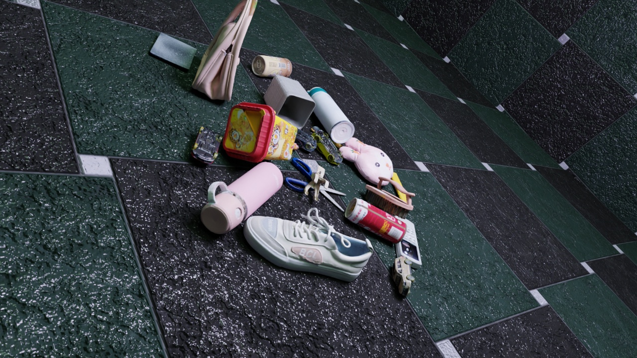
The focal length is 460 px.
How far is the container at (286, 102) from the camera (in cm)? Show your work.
Edges: (268, 86), (311, 113)
True span across the line of sight ≈ 13.2 cm
Apparent span = sqrt((311 - 268)^2 + (113 - 86)^2) = 51 px
Distance from the camera = focal length * true span / apparent span = 460 * 13.2 / 51 = 119.1 cm
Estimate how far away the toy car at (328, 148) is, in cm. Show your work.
Edges: (311, 127), (339, 164)
True span across the line of sight ≈ 11.7 cm
Apparent span = sqrt((339 - 311)^2 + (164 - 127)^2) = 46 px
Distance from the camera = focal length * true span / apparent span = 460 * 11.7 / 46 = 117.0 cm
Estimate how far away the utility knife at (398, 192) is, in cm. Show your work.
Edges: (393, 172), (406, 203)
True span across the line of sight ≈ 9.0 cm
Apparent span = sqrt((406 - 393)^2 + (203 - 172)^2) = 34 px
Distance from the camera = focal length * true span / apparent span = 460 * 9.0 / 34 = 121.8 cm
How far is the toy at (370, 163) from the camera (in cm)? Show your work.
Edges: (348, 139), (390, 179)
True span across the line of sight ≈ 15.2 cm
Apparent span = sqrt((390 - 348)^2 + (179 - 139)^2) = 58 px
Distance from the camera = focal length * true span / apparent span = 460 * 15.2 / 58 = 120.6 cm
